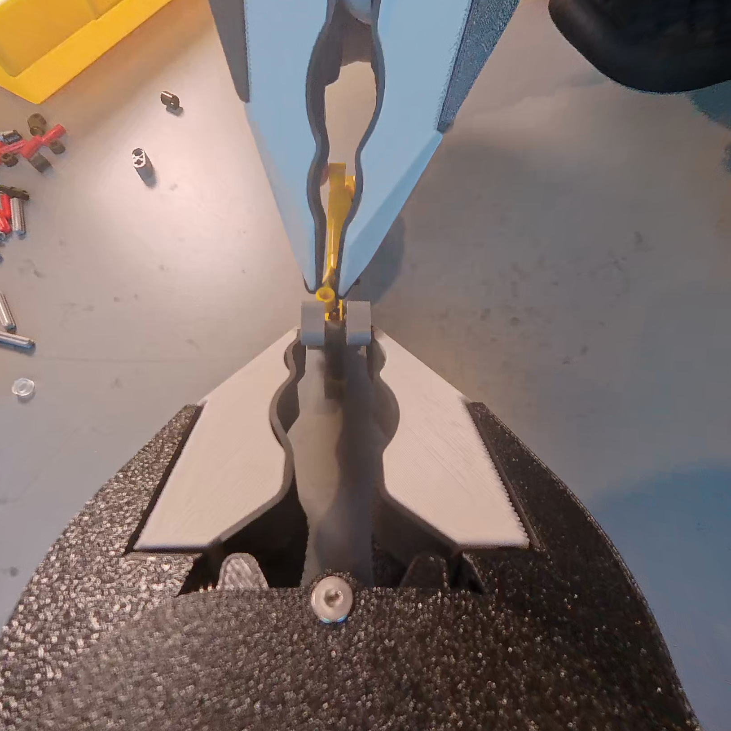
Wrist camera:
Query: What's the z-distance of the spot at (292,115) from the camera? No need to be exact. Don't use digits.
Result: eleven centimetres
Query: Which has the larger distance to the camera, the spot at (503,476) or the spot at (338,107)?
Result: the spot at (338,107)
Query: How far is the spot at (477,59) from where the picture was taken? No need to be exact. Don't use digits.
Result: eleven centimetres
Query: The spot at (644,720) further away than the spot at (323,390)?
Result: no
Query: Compute the depth of the spot at (137,329) in camera coordinates. No need to be exact. Don't use digits.
Result: seventeen centimetres
Query: So how far is the spot at (477,59) from the spot at (292,115)? No need to be exact. Don't use digits.
Result: six centimetres
